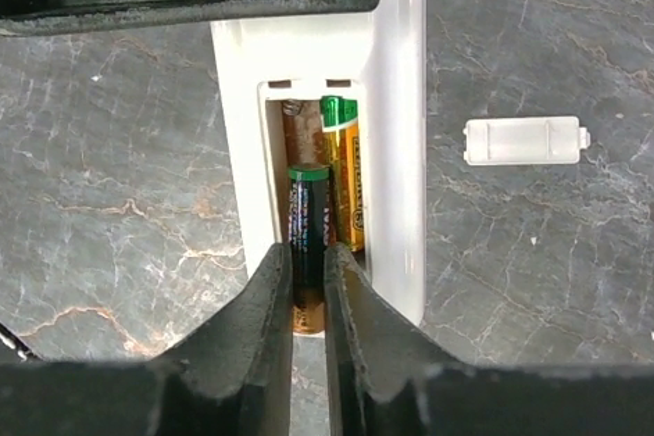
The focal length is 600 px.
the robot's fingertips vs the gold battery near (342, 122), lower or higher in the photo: Lower.
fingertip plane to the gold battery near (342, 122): 16 mm.
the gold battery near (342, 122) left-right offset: Right 7 mm.
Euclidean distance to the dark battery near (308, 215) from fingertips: 13 mm.
